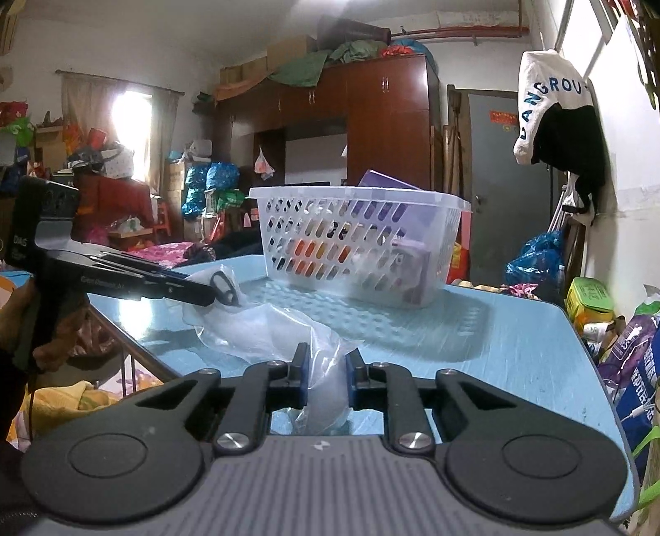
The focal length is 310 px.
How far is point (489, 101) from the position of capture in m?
2.287

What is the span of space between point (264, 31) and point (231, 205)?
7.567ft

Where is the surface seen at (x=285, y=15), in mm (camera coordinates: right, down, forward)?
(-498, -2928, 2684)

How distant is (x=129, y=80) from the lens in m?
2.688

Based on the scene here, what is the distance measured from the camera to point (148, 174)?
321.4 cm

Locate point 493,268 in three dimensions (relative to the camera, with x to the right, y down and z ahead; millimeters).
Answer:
(1459, -1, 2503)

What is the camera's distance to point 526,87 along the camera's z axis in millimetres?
988

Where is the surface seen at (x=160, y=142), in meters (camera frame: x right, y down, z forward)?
(-2.149, -1.618, 3.297)

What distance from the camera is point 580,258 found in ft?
4.103

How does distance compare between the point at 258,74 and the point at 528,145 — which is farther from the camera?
the point at 258,74

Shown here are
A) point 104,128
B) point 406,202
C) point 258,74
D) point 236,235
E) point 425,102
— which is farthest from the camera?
point 258,74

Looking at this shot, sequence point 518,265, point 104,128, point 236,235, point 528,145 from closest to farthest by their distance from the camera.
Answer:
1. point 528,145
2. point 518,265
3. point 236,235
4. point 104,128

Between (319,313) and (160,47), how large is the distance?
14.835 ft

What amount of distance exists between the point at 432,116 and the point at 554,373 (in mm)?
2688

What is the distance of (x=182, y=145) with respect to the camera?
3.558 metres

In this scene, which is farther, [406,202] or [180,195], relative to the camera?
[180,195]

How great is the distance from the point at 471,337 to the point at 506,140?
2760 mm

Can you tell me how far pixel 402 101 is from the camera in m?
2.397

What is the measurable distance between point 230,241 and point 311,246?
1438 mm

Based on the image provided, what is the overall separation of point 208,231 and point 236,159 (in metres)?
0.964

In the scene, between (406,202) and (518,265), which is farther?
(518,265)

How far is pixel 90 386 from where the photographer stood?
1.378 feet

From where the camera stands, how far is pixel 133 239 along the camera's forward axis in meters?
2.580
